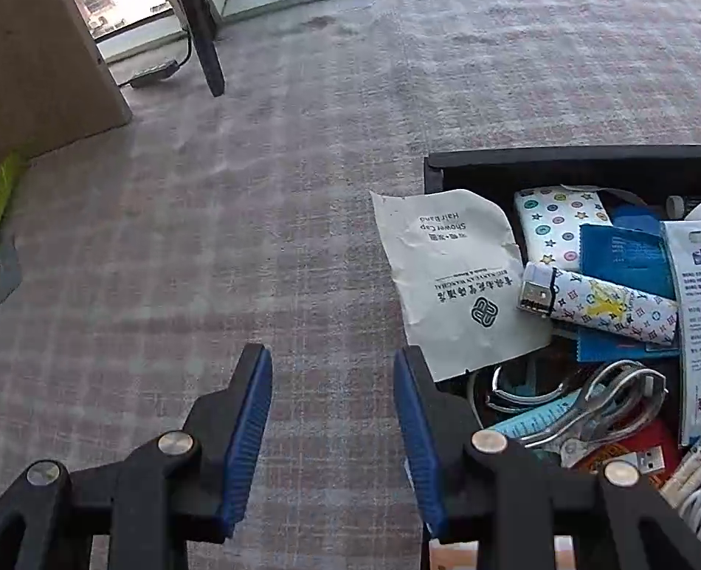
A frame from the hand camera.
> Tell me if the container at x=661, y=163 is nearer to the camera than 0.3 m.
Yes.
> How far away does the spot at pixel x=299, y=375 sit from the point where this was shot?
0.262 m.
> Depth-wise, how much farther is the spot at pixel x=463, y=8 than the spot at pixel x=651, y=159?
0.154 m.
> Taking depth into account, what's the distance between the spot at pixel x=651, y=159 and the container at x=661, y=163?
0.008 m.
> For the spot at pixel x=110, y=207 and the spot at pixel x=341, y=474, which is farther from the camera?
The spot at pixel x=110, y=207.
